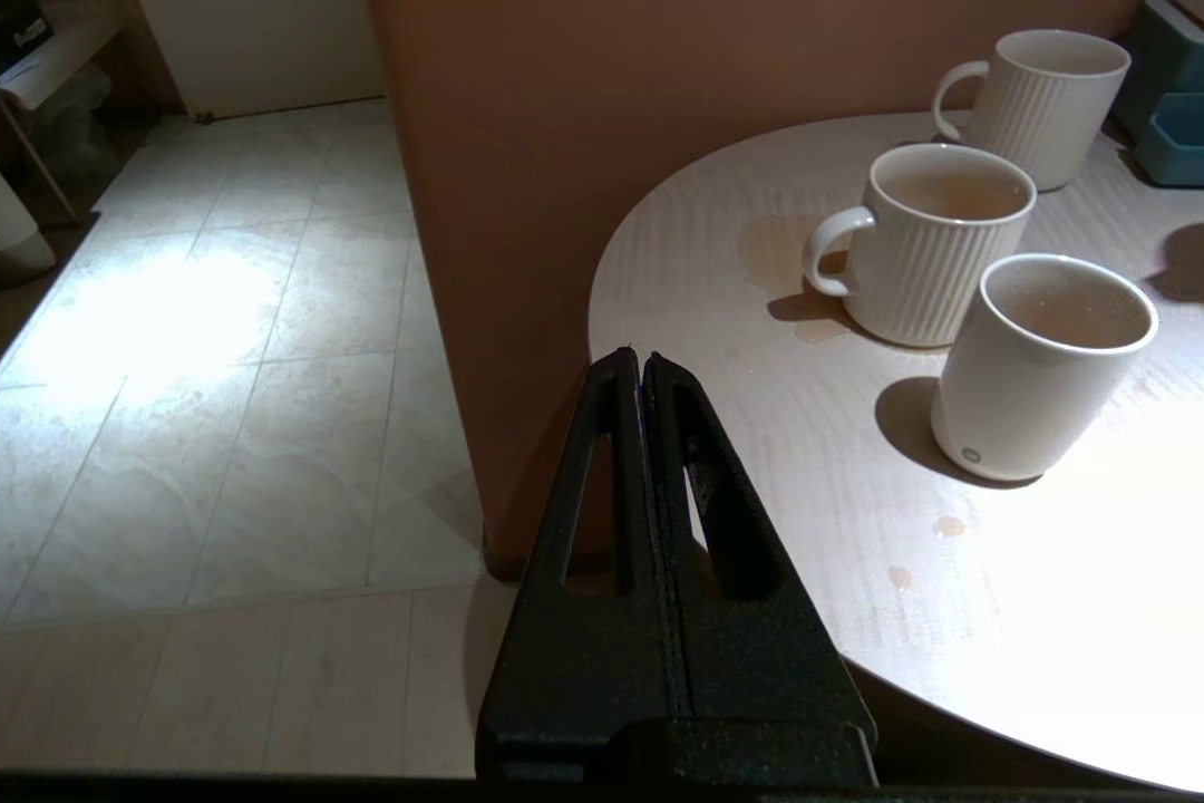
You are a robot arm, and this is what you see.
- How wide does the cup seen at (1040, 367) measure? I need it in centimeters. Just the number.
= 7.3
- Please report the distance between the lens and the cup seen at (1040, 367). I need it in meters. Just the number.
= 0.324
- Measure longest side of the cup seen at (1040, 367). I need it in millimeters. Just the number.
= 118
